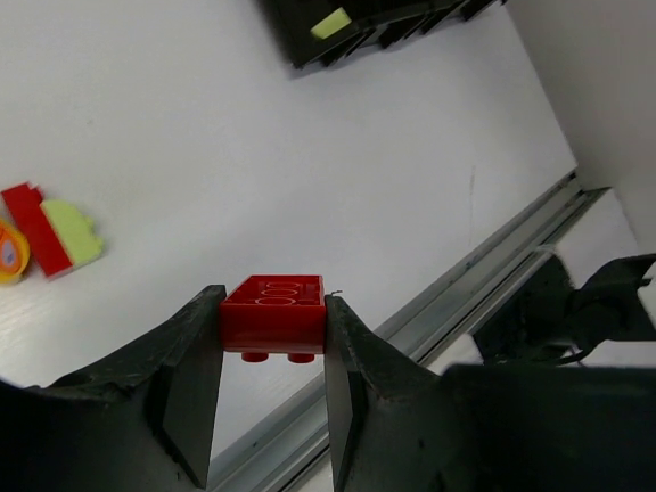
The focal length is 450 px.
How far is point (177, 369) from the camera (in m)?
0.08
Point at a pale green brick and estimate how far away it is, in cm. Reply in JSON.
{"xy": [72, 230], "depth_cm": 30.2}
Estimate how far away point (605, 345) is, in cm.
61.1
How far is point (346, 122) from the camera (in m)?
0.47
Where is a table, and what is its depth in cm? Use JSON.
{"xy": [269, 145], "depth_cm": 41.9}
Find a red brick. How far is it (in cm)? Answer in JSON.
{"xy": [272, 312], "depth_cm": 13.2}
